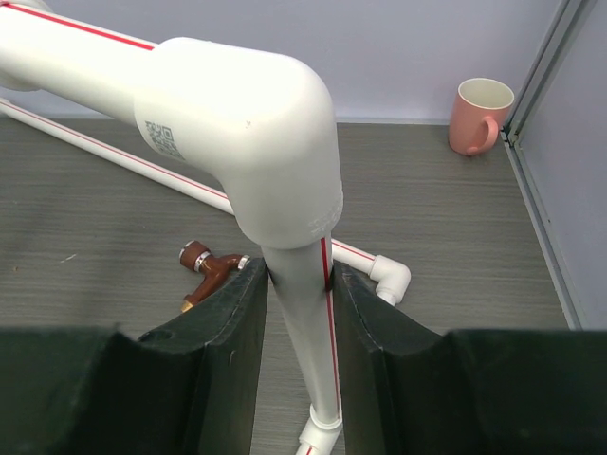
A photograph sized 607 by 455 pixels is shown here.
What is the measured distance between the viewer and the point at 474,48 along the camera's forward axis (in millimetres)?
604

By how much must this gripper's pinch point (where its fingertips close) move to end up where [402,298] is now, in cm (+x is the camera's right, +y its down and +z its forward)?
(12.3, 6.9, 30.6)

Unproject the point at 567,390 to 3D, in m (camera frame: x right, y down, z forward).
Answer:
(0.022, 0.014, 0.031)

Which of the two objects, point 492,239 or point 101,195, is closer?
point 492,239

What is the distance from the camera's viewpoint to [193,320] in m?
0.086

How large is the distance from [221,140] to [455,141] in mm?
619

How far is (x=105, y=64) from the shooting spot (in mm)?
100

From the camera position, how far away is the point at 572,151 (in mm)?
545

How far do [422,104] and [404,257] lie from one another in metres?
0.337

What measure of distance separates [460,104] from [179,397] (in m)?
0.620

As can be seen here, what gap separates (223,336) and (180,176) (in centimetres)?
56.2

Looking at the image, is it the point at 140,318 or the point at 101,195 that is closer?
the point at 140,318

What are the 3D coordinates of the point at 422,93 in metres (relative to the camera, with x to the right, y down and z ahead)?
(0.215, -0.245, 0.675)

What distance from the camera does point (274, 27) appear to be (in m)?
0.607

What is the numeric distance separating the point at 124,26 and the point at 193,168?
0.267m

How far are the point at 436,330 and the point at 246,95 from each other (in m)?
0.434

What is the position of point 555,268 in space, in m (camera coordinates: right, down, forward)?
(0.344, 0.057, 0.506)

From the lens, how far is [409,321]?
3.40 inches

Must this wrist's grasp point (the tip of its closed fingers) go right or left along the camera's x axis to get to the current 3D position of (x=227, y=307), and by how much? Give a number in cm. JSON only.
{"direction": "left", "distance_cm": 1.7}

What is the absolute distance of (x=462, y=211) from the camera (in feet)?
1.830

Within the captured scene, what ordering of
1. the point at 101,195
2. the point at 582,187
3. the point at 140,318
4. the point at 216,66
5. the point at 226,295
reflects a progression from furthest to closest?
the point at 101,195 > the point at 582,187 > the point at 140,318 > the point at 226,295 > the point at 216,66

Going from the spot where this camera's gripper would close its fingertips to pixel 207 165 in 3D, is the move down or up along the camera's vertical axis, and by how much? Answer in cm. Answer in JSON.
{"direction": "up", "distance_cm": 3.3}

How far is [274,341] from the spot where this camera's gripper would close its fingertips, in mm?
323

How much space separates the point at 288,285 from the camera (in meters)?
0.134

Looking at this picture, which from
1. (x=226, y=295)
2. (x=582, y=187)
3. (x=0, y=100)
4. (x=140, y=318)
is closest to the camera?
(x=226, y=295)

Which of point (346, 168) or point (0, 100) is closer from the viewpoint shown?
point (346, 168)

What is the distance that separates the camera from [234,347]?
76 millimetres
